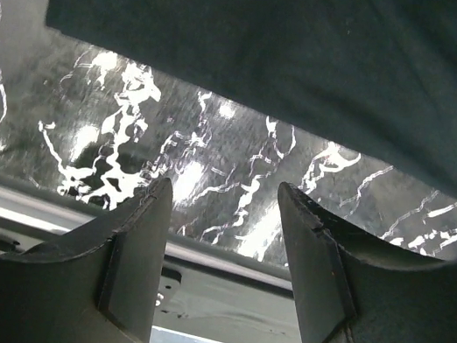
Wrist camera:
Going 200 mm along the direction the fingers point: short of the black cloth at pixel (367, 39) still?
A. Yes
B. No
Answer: B. No
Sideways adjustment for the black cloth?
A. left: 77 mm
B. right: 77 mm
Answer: B. right: 77 mm
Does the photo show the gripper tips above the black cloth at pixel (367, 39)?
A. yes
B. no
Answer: B. no
